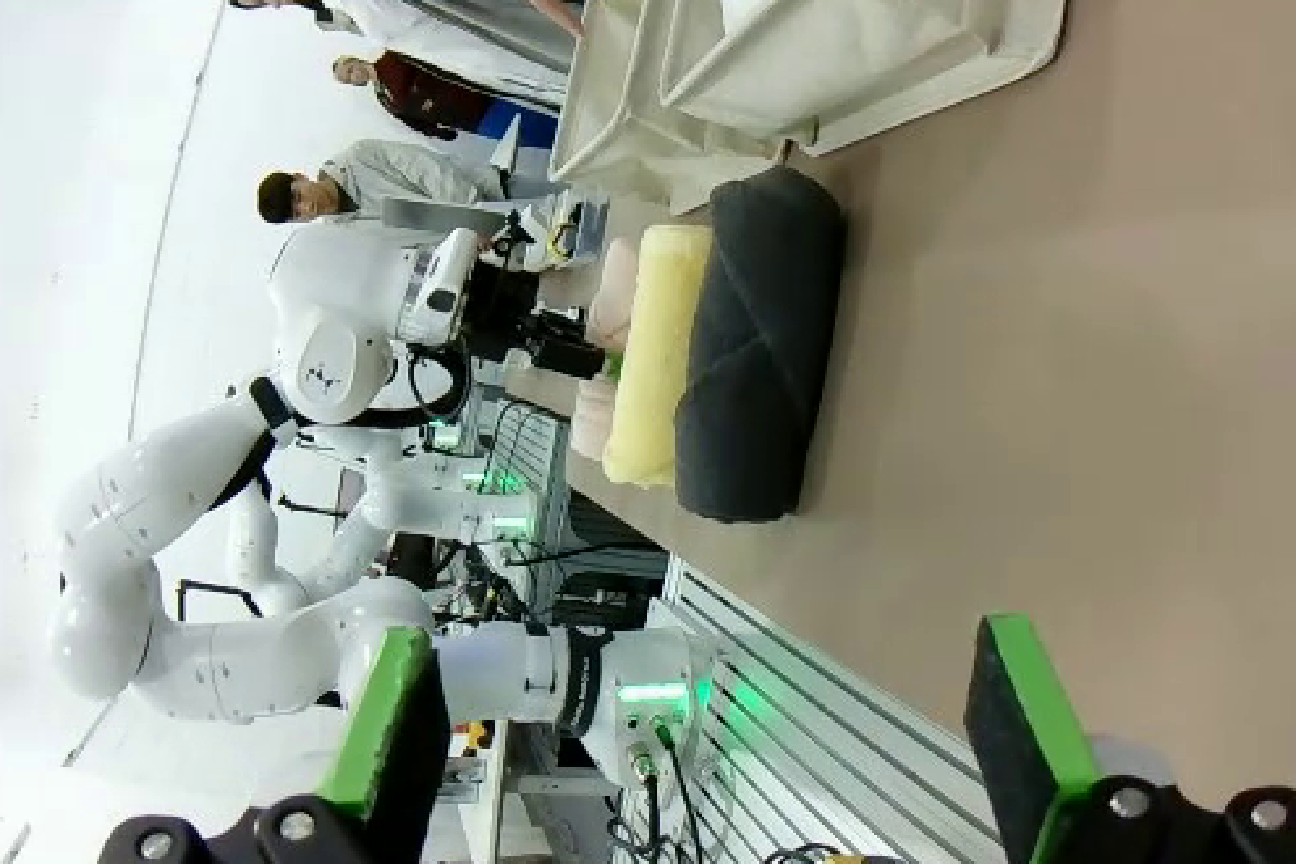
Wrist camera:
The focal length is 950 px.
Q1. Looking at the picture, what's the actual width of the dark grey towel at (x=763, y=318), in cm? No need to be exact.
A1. 8 centimetres

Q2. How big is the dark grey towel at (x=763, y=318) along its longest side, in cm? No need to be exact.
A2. 22 centimetres

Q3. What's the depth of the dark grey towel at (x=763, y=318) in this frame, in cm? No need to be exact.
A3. 56 centimetres

